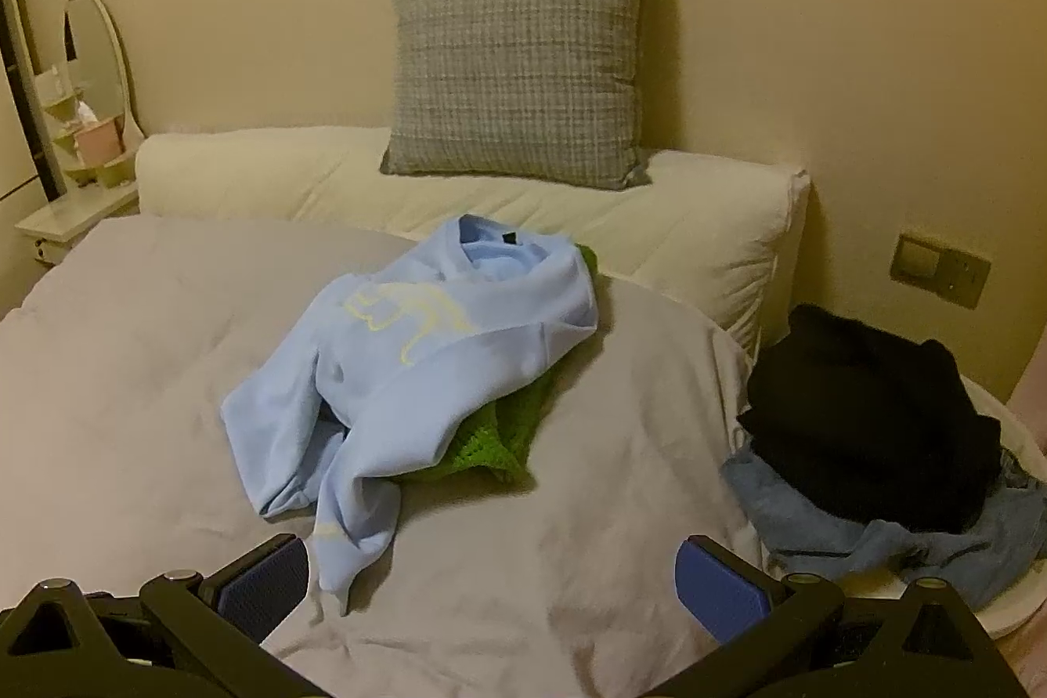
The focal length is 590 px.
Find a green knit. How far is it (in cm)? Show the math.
Location: (500, 443)
Edge pixels: (473, 413), (514, 485)
Span in pixels = √((514 - 473)² + (485 - 413)²) = 83 px
Real span ≈ 7.8 cm
Depth = focal length · real span / span in pixels = 590 · 7.8 / 83 = 55.4 cm
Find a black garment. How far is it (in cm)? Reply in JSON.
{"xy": [876, 426], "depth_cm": 50.2}
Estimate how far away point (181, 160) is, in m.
1.085
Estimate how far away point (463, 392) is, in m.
0.519
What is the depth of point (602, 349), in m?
0.645
